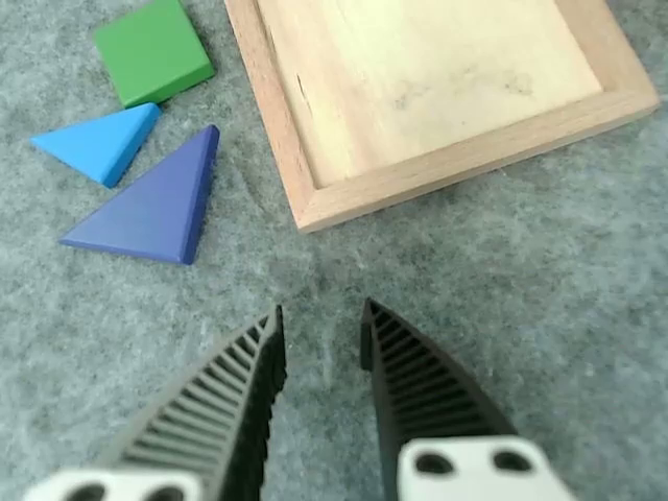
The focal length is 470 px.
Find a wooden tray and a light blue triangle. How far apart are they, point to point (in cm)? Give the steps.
Wooden tray: at (303, 177), depth ≈ 14.3 cm
Light blue triangle: at (98, 142), depth ≈ 15.8 cm
Gap in the image plane ≈ 7.0 cm
Depth gap = 15.8 - 14.3 = 1.5 cm
Total distance = √(gap in the image plane² + depth gap²) = √(7.0² + 1.5²) = 7.2 cm
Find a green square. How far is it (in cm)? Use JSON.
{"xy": [153, 52], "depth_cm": 15.9}
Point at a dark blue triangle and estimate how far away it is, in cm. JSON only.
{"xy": [151, 208], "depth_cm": 15.1}
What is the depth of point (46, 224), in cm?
16.2
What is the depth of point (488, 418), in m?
0.08
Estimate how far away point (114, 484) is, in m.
0.07
